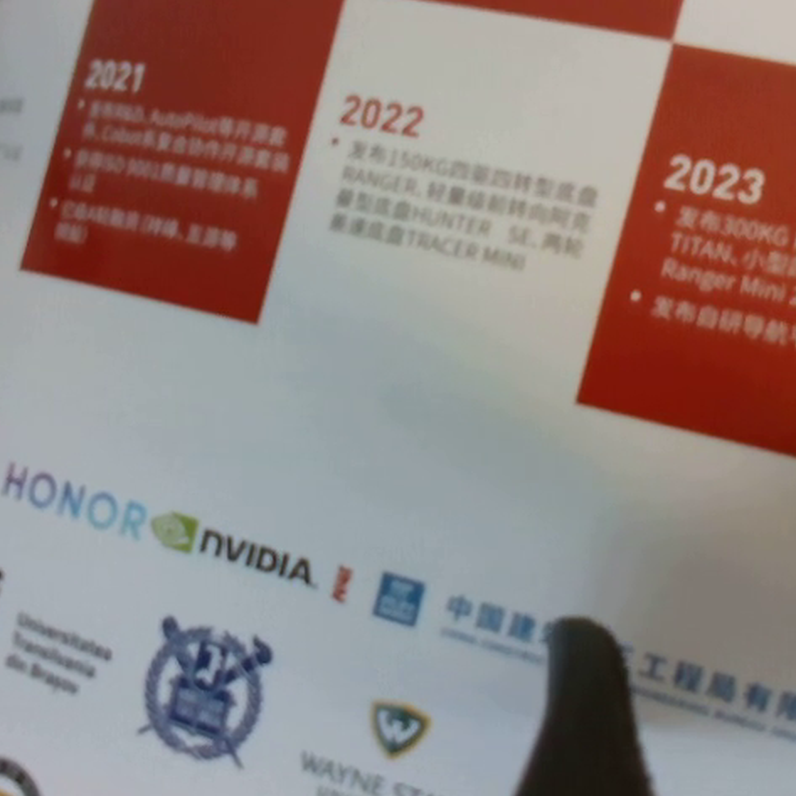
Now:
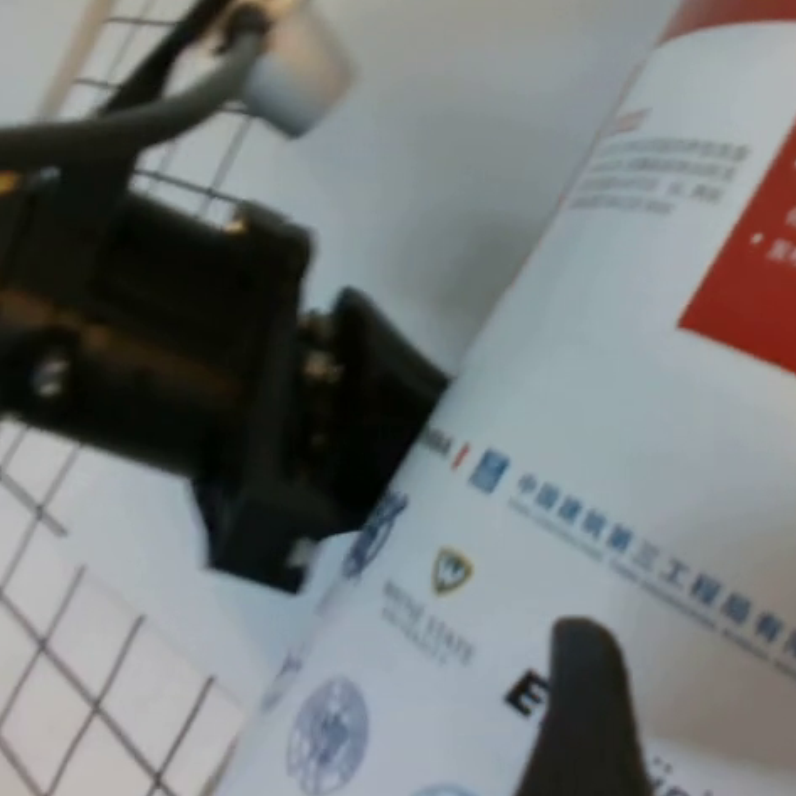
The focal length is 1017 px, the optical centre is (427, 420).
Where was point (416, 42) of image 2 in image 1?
out of view
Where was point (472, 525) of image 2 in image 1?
moved
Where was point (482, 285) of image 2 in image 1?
out of view
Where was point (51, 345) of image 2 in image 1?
out of view
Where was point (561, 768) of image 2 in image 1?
on the gripper
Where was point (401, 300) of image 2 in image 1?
out of view
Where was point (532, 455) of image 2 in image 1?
moved
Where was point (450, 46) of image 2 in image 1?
out of view
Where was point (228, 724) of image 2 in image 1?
out of view
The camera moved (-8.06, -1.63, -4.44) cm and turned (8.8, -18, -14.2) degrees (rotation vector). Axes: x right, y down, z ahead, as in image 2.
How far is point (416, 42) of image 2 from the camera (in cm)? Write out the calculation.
Same point in image 1: out of view, so can't triangulate
Depth by eye: about 41.7 cm
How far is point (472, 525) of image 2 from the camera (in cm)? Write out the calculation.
Same point in image 1: it moved, so can't triangulate
Depth by eye: about 14.8 cm
